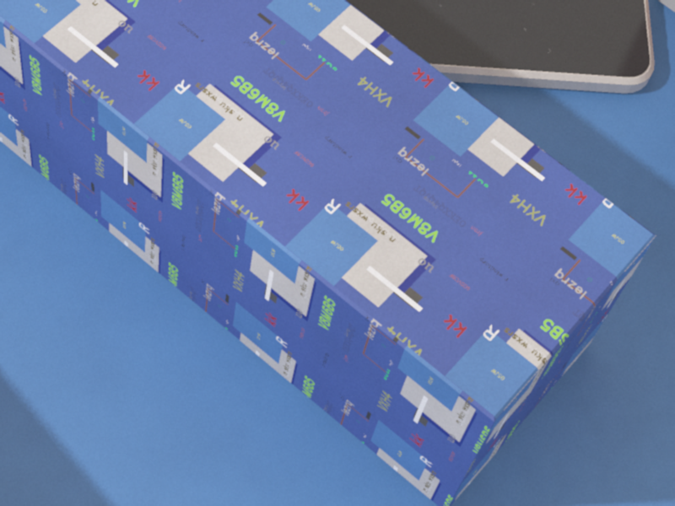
Prompt: Depth to the spot at (460, 69), please. Report lengths in cm.
Response: 53.1 centimetres

Prompt: From where the camera sits, does the spot at (440, 14) lie nearer than the spot at (315, 234)? (yes/no)
Response: No

Prompt: Compare the depth of the spot at (483, 95) and the spot at (391, 166). Which is farther?
Response: The spot at (483, 95)

Prompt: At what distance from the camera does the spot at (243, 245) appear (cm)?
Response: 43.5 centimetres

